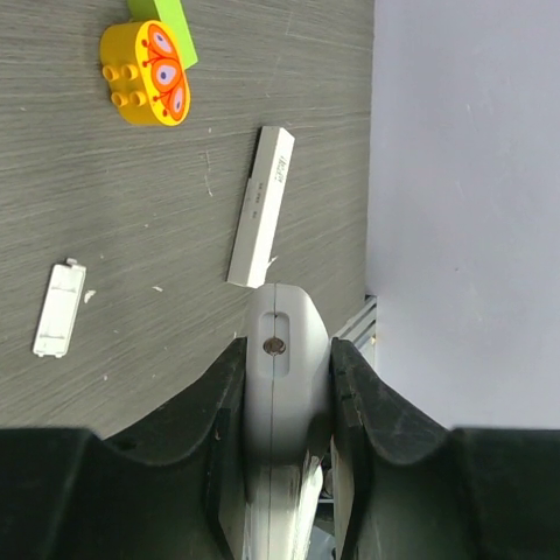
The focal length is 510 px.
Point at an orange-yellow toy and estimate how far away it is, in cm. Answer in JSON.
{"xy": [140, 57], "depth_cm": 30.2}
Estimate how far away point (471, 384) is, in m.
0.805
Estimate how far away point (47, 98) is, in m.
0.286
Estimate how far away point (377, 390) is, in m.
0.098
